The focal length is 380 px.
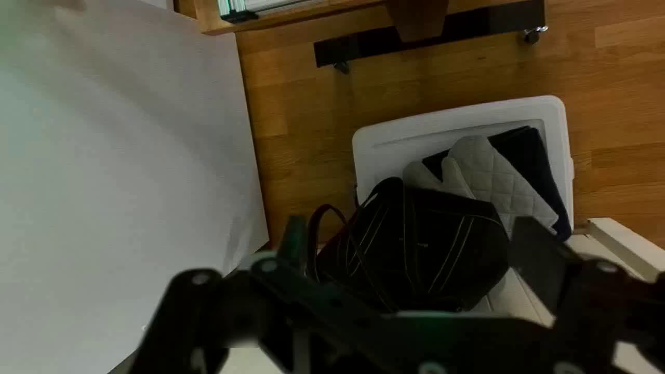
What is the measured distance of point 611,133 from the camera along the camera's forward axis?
1101 millimetres

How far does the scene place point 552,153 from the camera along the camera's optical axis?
3.294 ft

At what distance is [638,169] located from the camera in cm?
110.2

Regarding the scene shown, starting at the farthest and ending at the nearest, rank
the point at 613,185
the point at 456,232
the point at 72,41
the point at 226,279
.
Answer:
the point at 613,185 > the point at 456,232 > the point at 72,41 > the point at 226,279

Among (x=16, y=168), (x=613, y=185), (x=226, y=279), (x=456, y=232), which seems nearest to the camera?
(x=226, y=279)

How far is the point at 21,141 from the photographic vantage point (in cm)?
57.2

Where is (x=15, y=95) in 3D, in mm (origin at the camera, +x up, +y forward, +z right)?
(139, 570, -478)

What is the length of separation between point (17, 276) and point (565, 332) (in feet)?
2.318

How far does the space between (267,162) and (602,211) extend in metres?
1.083

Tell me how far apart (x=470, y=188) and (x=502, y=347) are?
0.919 metres

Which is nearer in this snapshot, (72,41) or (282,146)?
(72,41)

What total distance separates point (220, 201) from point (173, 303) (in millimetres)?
1031

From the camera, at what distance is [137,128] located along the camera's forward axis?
80.3 centimetres

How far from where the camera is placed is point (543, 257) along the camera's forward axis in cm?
13.5

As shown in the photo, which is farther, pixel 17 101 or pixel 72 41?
pixel 72 41

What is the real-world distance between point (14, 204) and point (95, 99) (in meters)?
0.240

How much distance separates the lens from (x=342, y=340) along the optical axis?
8.0 cm

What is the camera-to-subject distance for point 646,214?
1121mm

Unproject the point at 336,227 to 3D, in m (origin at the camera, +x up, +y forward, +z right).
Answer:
(-0.139, 1.366, 0.004)

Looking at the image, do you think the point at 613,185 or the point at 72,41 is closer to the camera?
the point at 72,41

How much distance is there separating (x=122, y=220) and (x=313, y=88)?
2.456 feet

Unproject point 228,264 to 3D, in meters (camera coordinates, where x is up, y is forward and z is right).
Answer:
(-0.220, 1.101, -0.309)

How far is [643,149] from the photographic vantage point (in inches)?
42.87
